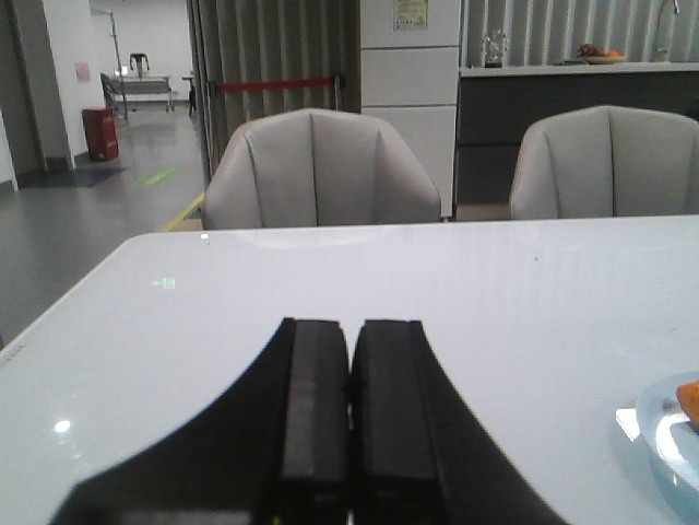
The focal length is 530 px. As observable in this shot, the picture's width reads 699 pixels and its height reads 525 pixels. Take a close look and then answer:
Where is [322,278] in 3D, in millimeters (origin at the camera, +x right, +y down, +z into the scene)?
(-37, 53, 708)

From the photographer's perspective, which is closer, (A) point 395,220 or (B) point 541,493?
(B) point 541,493

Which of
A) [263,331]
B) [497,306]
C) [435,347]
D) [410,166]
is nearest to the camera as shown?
[435,347]

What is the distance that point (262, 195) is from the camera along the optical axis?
1139 millimetres

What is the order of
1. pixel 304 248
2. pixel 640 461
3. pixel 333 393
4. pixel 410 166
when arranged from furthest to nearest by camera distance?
1. pixel 410 166
2. pixel 304 248
3. pixel 640 461
4. pixel 333 393

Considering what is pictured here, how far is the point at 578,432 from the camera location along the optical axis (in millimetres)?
404

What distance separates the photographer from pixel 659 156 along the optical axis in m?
1.067

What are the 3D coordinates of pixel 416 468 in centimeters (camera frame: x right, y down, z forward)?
(0.9, 3.1, 7.3)

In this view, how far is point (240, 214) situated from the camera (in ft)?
3.573

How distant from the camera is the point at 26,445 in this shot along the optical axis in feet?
1.345

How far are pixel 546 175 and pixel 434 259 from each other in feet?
1.404

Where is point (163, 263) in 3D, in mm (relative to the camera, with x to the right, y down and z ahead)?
(-273, 36, 783)

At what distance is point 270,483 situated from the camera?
2.67 inches

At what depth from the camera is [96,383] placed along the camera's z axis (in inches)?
19.25

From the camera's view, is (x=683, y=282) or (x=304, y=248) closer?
(x=683, y=282)

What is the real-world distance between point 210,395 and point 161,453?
16.42 inches

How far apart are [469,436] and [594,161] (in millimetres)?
1131

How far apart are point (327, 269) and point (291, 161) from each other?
0.487 metres

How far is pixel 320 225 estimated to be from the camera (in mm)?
1194

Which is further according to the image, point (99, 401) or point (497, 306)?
point (497, 306)

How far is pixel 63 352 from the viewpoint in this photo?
21.37 inches

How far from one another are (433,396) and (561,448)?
35.2cm

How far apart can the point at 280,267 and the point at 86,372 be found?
299 mm
